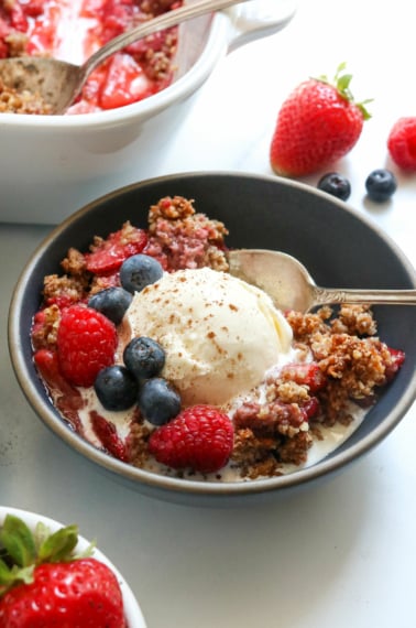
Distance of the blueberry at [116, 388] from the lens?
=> 44.0 centimeters
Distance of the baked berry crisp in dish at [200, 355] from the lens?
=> 45.6 centimeters
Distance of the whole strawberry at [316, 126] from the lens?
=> 53.7 centimeters
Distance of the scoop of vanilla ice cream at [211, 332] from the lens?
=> 45.8 centimeters
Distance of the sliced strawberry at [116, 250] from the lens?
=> 48.5 centimeters
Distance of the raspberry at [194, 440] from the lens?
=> 42.6 centimeters
